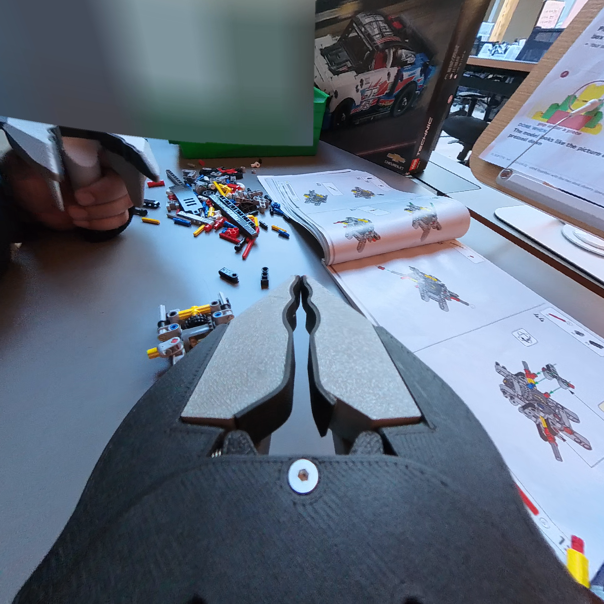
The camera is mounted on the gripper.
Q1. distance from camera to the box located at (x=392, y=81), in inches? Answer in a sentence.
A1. The box located at (x=392, y=81) is at a depth of 17.5 inches.

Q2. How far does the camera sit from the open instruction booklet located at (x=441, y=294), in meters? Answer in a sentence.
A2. The depth of the open instruction booklet located at (x=441, y=294) is 0.258 meters.

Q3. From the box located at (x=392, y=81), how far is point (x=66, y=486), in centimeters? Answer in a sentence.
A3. From the box located at (x=392, y=81) to point (x=66, y=486) it is 64.4 centimeters.

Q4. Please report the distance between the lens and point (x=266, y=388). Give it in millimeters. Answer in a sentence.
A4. In this image, the depth of point (x=266, y=388) is roughly 72 millimeters.

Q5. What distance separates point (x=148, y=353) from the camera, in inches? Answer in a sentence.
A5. The distance from the camera to point (x=148, y=353) is 7.1 inches.

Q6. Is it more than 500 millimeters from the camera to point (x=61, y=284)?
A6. nope

